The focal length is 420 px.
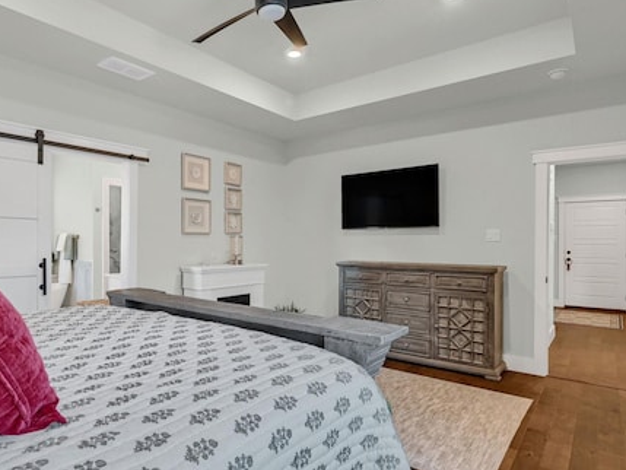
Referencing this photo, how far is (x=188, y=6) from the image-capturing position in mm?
2991

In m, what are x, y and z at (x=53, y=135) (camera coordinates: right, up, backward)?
(-2.15, 0.83, -3.24)

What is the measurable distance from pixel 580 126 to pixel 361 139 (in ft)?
6.95

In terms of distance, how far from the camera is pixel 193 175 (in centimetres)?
440

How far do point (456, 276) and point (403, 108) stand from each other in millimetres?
1801

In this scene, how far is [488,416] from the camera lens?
9.84 feet

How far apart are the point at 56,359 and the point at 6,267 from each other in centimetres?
213

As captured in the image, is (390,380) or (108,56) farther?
(390,380)

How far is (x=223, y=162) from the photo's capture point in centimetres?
479

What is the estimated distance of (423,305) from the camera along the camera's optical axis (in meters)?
4.17

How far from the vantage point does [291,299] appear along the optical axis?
18.4 feet

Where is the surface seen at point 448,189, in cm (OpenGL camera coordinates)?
(139, 48, -452)

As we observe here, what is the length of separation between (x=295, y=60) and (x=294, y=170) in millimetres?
1877

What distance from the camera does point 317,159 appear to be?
5444 millimetres

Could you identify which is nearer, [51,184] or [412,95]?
[51,184]

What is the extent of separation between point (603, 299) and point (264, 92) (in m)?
6.94

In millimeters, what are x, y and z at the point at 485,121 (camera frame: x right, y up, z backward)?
(1678, 1117, -4347)

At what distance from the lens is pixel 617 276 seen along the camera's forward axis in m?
7.65

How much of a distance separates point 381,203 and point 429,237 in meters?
0.65

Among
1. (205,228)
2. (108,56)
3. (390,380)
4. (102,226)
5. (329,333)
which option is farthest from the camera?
(102,226)

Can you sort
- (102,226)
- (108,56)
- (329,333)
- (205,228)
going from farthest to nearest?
(102,226)
(205,228)
(108,56)
(329,333)

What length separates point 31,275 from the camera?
307cm

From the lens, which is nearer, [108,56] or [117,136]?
[108,56]
